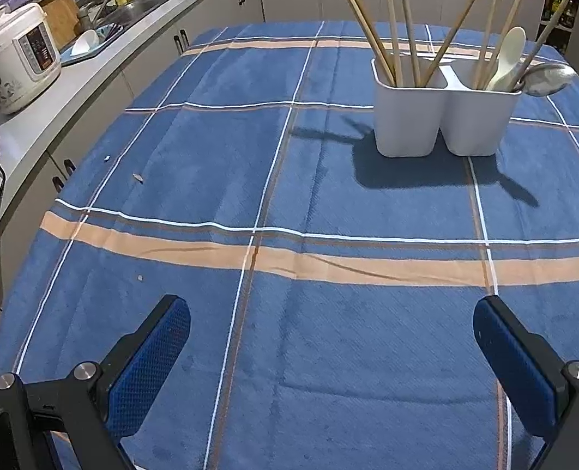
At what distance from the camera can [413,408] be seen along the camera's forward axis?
8.11 inches

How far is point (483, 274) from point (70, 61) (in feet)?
4.041

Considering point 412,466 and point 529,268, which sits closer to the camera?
point 412,466

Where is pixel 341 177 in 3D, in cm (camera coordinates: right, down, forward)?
(5.3, -5.9, 33.7)

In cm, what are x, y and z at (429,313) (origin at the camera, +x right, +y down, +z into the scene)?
(10.9, 6.5, 24.5)

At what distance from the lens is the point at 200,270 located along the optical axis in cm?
29.6

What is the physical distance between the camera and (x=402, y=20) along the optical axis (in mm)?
1778

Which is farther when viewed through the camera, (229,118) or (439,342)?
(229,118)

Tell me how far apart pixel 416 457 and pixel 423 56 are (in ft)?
1.214

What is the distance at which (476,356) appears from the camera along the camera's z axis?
21.6cm

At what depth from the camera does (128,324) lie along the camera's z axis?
0.272 m

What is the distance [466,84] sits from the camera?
305mm

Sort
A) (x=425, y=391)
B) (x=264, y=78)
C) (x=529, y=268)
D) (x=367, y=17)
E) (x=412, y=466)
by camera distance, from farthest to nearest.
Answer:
(x=264, y=78), (x=367, y=17), (x=529, y=268), (x=425, y=391), (x=412, y=466)

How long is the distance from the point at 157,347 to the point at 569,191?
0.409 m

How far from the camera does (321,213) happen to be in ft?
1.035

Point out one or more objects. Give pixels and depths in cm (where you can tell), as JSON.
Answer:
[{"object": "chopsticks", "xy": [392, 18]}, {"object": "white holder", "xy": [447, 116], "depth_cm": 29.5}]

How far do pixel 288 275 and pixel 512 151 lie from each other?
0.300 m

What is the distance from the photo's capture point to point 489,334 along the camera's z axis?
0.090 m
